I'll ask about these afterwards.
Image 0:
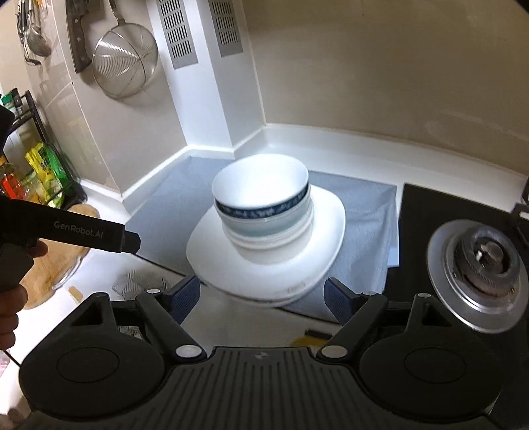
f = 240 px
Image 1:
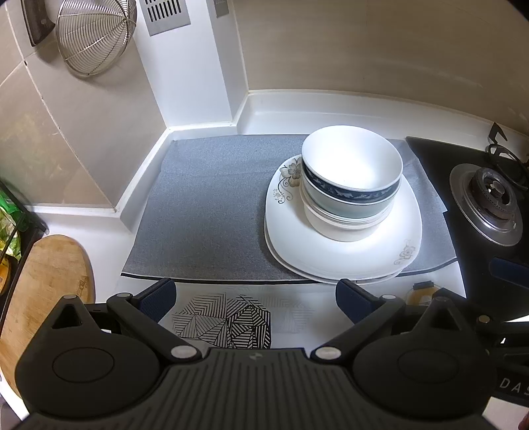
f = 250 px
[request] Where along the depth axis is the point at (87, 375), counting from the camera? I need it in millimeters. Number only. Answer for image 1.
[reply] 42
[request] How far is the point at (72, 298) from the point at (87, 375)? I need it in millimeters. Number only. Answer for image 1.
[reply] 50
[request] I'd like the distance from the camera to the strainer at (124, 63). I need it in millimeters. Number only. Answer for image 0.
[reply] 387
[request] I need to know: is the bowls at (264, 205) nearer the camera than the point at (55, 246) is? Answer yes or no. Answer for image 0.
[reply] Yes
